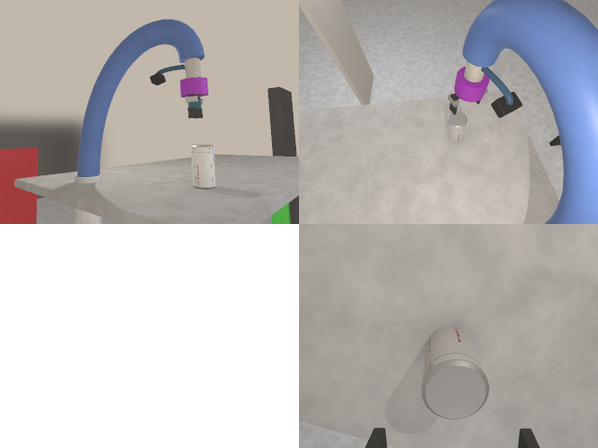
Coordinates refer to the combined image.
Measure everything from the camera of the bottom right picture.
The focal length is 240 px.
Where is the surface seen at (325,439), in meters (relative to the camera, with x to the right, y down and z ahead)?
(-0.785, 0.661, 1.510)

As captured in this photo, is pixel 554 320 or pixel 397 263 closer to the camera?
pixel 397 263

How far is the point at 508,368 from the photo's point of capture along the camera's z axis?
355mm

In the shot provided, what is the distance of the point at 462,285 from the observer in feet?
1.029

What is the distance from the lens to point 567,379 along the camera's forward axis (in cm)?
36.7

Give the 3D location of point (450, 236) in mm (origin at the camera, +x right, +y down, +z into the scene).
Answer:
(3, -124, 294)

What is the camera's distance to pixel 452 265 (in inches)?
12.00

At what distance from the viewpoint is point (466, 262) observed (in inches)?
11.98

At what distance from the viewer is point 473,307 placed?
32.4 cm

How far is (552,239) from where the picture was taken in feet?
0.987

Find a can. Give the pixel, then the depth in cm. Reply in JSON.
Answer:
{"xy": [452, 375], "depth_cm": 21.8}

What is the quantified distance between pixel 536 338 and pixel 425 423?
219 mm

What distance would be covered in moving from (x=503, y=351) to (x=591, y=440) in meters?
0.241

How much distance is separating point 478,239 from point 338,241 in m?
0.173

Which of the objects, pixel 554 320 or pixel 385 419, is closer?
pixel 554 320

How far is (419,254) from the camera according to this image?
0.980ft

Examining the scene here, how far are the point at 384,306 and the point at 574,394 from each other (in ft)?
1.059
